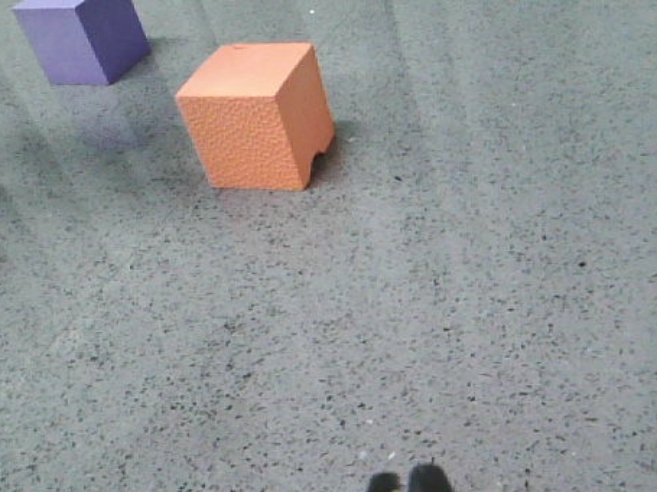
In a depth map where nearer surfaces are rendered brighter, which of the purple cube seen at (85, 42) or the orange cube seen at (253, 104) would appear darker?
The purple cube.
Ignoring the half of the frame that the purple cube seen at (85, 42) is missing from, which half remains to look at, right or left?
Left.
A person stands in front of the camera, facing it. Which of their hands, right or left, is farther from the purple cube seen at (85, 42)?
Left.
